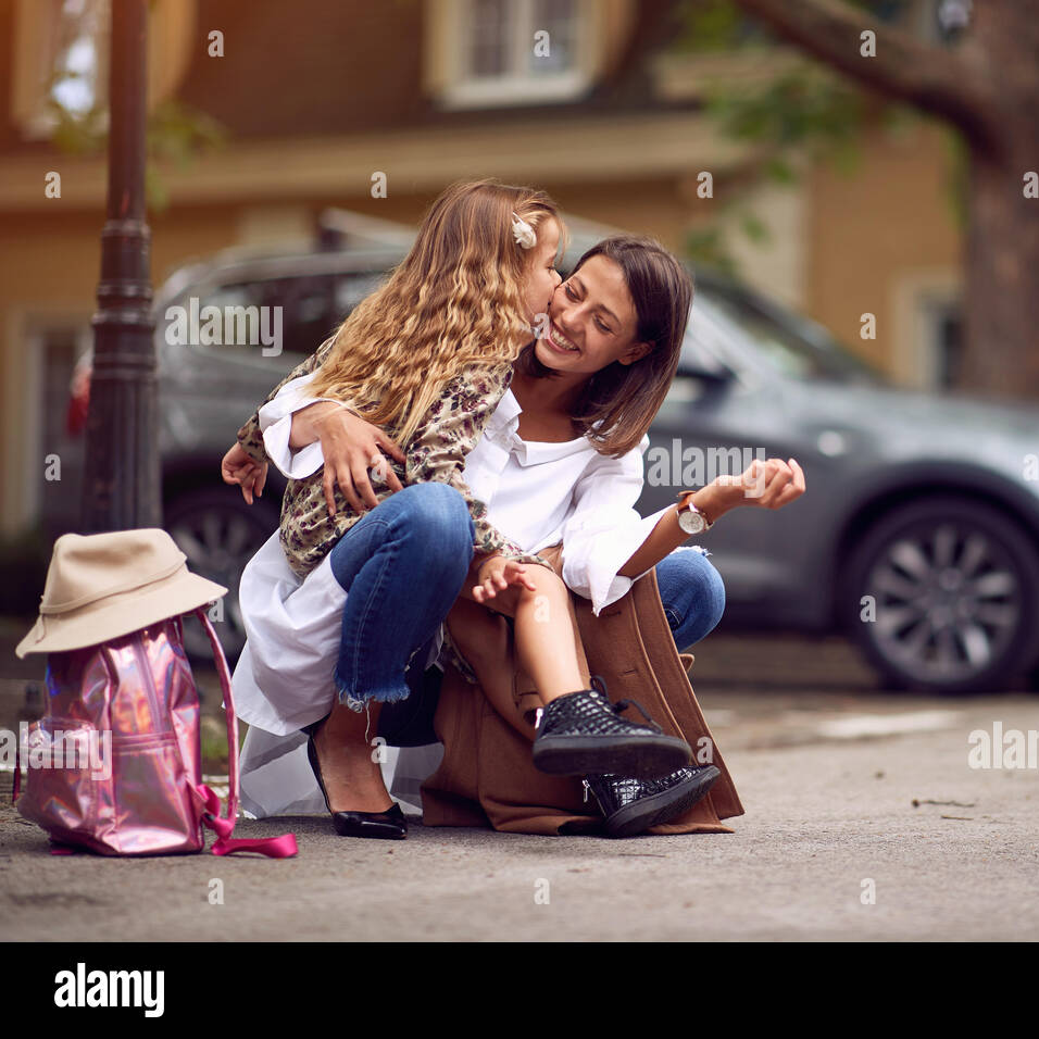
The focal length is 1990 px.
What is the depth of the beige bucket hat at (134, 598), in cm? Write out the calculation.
Edges: (15, 653), (226, 589)
True size ≈ 39.0 cm
Size in pixels = √((226 - 15)² + (653 - 589)²) = 220 px
Distance = focal length × true size / size in pixels = 1990 × 39.0 / 220 = 352.8 cm
